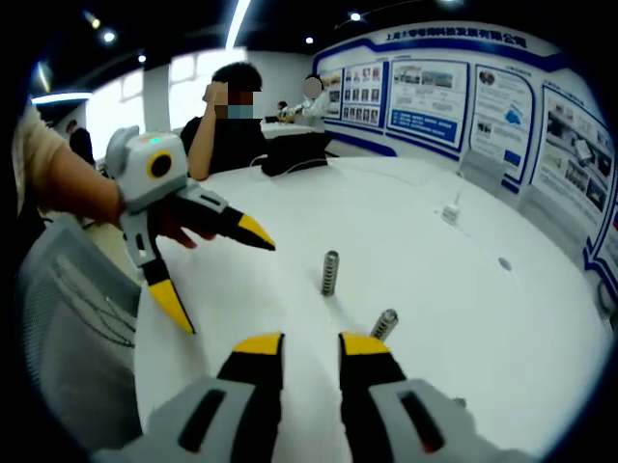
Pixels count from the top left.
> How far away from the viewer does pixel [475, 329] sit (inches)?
approximately 6.8in
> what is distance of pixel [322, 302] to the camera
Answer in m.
approximately 0.219m
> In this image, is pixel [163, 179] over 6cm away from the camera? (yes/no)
yes
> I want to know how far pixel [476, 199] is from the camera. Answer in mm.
approximately 555mm
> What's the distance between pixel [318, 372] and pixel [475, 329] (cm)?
approximately 19.9cm
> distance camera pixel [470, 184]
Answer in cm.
approximately 71.3cm
